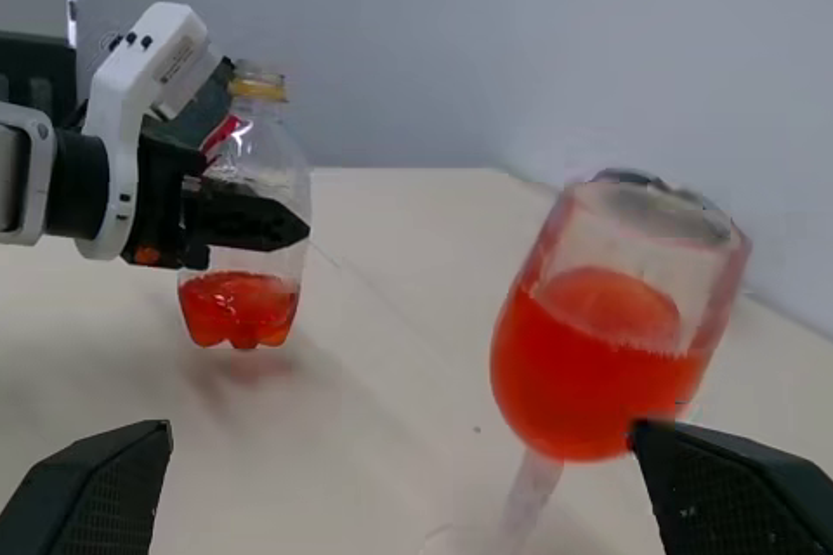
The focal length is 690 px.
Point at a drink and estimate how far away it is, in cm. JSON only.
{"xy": [587, 358], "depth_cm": 21.2}
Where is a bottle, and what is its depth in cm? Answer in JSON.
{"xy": [240, 302], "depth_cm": 37.2}
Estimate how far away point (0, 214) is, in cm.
29.5
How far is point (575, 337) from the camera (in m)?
0.209
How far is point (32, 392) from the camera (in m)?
0.351
